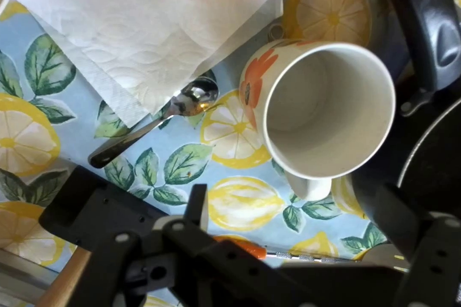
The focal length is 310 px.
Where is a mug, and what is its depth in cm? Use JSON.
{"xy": [326, 115], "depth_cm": 25.7}
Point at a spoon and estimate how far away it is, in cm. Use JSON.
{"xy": [194, 98], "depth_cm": 24.5}
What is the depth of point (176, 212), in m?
0.31
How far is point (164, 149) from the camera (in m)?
0.28
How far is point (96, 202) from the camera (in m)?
0.24
